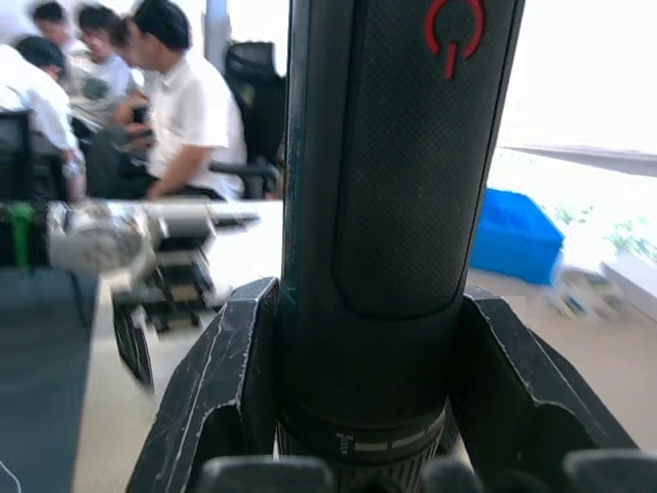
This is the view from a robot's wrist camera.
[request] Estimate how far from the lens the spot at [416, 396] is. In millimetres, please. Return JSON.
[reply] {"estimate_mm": 76}
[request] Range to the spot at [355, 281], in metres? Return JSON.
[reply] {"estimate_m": 0.065}
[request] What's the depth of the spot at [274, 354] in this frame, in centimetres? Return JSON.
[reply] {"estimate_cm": 8.1}
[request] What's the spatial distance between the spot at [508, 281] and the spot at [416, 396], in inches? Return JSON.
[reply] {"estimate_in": 23.0}
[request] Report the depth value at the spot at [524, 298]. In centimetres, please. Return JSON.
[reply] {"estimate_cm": 56.0}
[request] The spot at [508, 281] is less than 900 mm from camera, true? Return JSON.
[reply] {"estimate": true}
